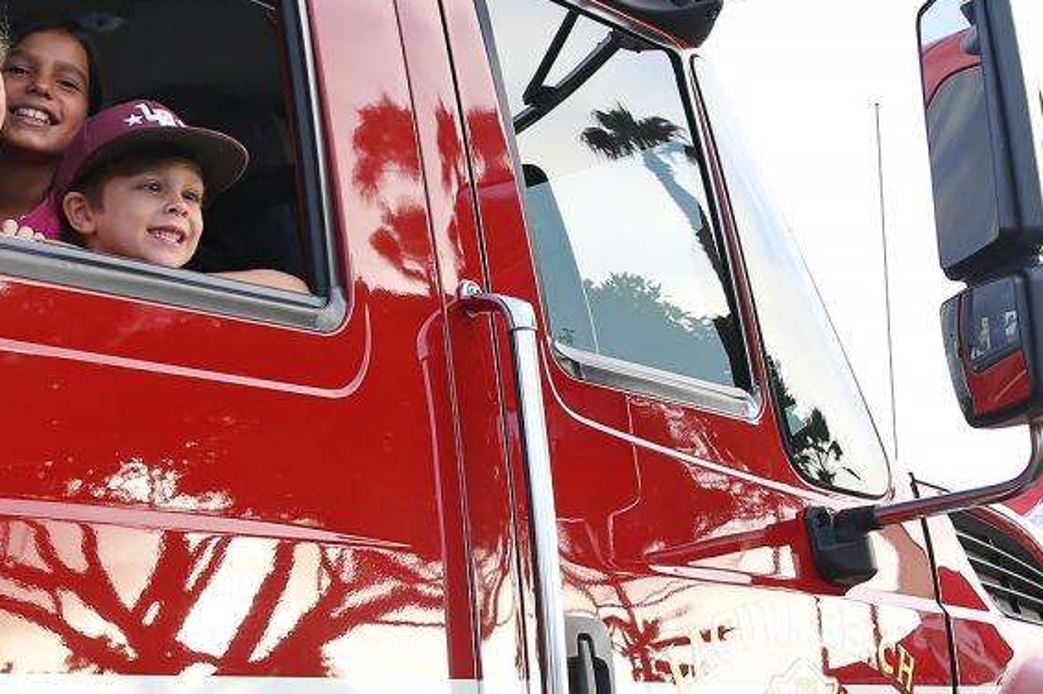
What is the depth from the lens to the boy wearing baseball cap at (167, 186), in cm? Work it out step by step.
Opposite edges: (62, 235), (308, 284)
Real span parallel to the image plane ≈ 34.6 cm
Span in the image = √((308 − 62)² + (284 − 235)²) = 251 px
Focal length ≈ 1920 px
Distance = focal length × real span ÷ span in the image = 1920 × 34.6 ÷ 251 = 264.7 cm
